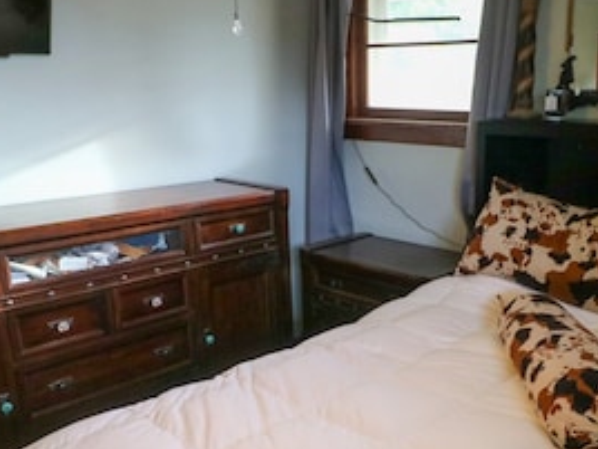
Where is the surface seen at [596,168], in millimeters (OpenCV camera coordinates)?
(1254, -234, 2549)

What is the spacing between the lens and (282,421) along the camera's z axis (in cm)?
143

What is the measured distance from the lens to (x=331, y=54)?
3.62m

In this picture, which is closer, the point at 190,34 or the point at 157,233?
the point at 157,233

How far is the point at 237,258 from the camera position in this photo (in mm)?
2962

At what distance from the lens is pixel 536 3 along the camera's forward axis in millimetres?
2678

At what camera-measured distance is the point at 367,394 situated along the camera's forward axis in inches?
59.3

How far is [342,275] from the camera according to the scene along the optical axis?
3.22 metres

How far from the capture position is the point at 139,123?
3.24 m

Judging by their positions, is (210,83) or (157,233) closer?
(157,233)

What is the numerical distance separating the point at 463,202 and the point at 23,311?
6.16ft

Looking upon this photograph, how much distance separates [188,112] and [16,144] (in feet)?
2.72

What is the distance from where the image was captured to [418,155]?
3412 mm

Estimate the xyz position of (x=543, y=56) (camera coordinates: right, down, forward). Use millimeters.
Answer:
(1106, -749, 2800)

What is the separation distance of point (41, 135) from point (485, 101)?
1.92 meters

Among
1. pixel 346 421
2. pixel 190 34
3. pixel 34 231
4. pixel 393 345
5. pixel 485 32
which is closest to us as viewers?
pixel 346 421

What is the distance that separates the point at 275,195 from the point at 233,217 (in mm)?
235

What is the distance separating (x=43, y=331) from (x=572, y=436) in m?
1.93

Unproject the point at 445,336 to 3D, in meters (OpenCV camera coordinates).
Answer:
(0.45, 0.34, 1.88)

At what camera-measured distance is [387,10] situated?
359 cm

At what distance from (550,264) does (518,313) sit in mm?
540

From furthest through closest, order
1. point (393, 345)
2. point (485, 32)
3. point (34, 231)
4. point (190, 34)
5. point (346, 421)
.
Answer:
point (190, 34) → point (485, 32) → point (34, 231) → point (393, 345) → point (346, 421)
